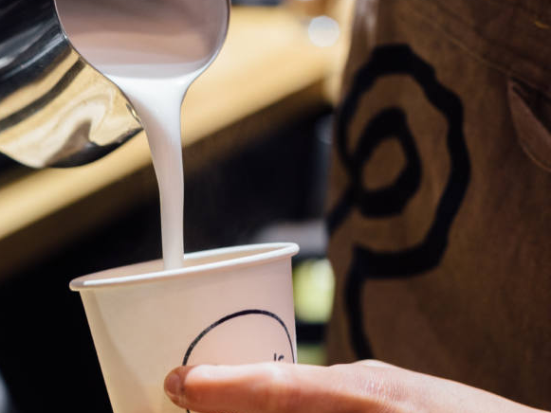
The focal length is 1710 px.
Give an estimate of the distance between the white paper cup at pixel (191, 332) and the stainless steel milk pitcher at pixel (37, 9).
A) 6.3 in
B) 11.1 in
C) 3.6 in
A
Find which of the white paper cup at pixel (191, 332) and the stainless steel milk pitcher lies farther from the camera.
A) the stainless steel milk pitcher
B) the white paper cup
A
